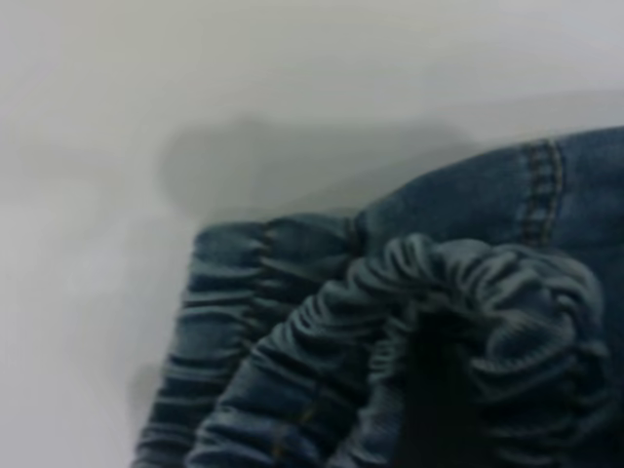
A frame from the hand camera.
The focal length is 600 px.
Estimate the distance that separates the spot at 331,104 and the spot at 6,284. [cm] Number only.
10.4
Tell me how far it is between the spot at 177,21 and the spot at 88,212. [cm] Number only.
6.0
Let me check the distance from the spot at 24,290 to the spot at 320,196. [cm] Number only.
8.6
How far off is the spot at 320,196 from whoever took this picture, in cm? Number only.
17.5
